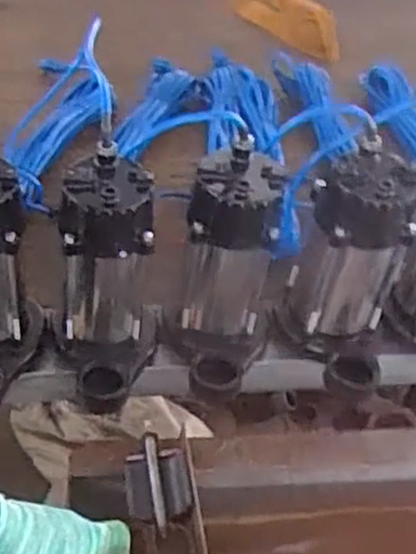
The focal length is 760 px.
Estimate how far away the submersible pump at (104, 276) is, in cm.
78.6
